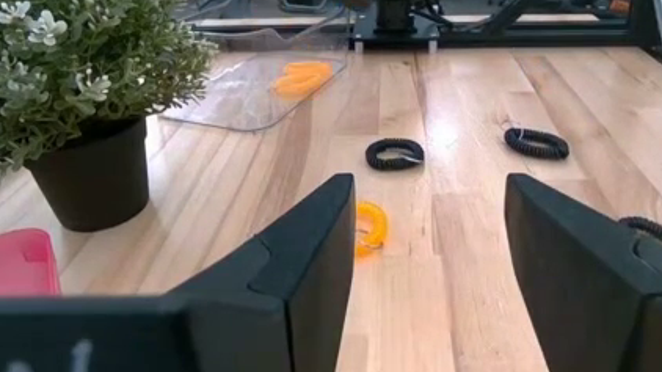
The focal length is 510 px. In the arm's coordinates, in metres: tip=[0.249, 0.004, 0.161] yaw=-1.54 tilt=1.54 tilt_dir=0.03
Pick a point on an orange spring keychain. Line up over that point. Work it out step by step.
Orange spring keychain: at (371, 215)
Where the gripper would land: below the image
Gap right in the image ≈ -0.027 m
Gap up in the image ≈ 0.243 m
Image right, in the arm's axes = (cos(yaw), sin(yaw)) = (cos(-1.54), sin(-1.54)) = (0.031, -1.000)
Image up, in the arm's axes = (-sin(yaw), cos(yaw)) = (1.000, 0.031)
Move = gap right × image right + gap up × image up = -0.027 × (0.031, -1.000) + 0.243 × (1.000, 0.031) = (0.242, 0.035) m
Goal = tip + move = (0.249, 0.004) + (0.242, 0.035) = (0.491, 0.039) m
Length of the move = √(0.242² + 0.035²) = 0.245 m
Already lined up (within 0.02 m)? 0.245 ≥ 0.02, so no
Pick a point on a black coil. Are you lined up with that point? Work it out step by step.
Black coil: at (405, 146)
Where the gripper would land: below the image
Gap right in the image ≈ 0.004 m
Gap up in the image ≈ 0.347 m
Image right, in the arm's axes = (cos(yaw), sin(yaw)) = (cos(-1.54), sin(-1.54)) = (0.031, -1.000)
Image up, in the arm's axes = (-sin(yaw), cos(yaw)) = (1.000, 0.031)
Move = gap right × image right + gap up × image up = 0.004 × (0.031, -1.000) + 0.347 × (1.000, 0.031) = (0.347, 0.007) m
Goal = tip + move = (0.249, 0.004) + (0.347, 0.007) = (0.596, 0.011) m
Length of the move = √(0.347² + 0.007²) = 0.347 m
Lined up (within 0.02 m)? 0.347 ≥ 0.02, so no
